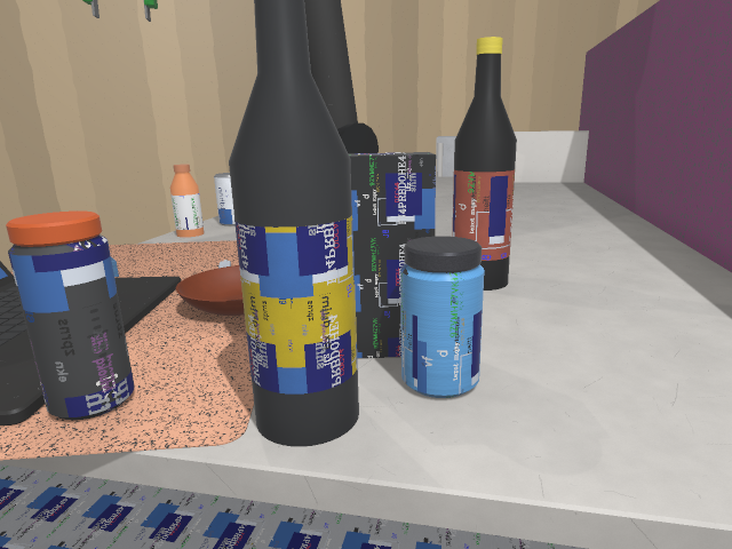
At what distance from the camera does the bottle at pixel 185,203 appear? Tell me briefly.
Estimated at 96.6cm.
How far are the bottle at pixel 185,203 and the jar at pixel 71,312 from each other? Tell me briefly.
Roughly 66.1cm.
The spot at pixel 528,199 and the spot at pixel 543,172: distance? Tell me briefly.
Straight line: 44.0cm.
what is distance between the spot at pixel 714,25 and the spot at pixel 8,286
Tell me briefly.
109.8cm or so.
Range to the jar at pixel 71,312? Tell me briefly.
About 34.4cm from the camera.
